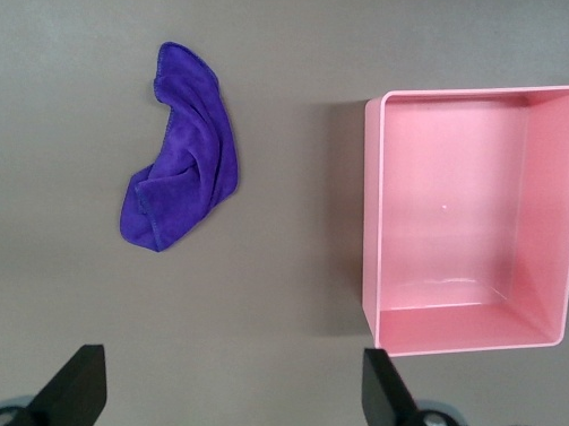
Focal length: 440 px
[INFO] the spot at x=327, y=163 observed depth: 584 millimeters
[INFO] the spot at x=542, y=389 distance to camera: 706 millimeters
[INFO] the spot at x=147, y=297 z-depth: 614 millimeters
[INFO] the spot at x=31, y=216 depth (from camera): 570 millimeters
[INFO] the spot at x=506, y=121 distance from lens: 586 millimeters
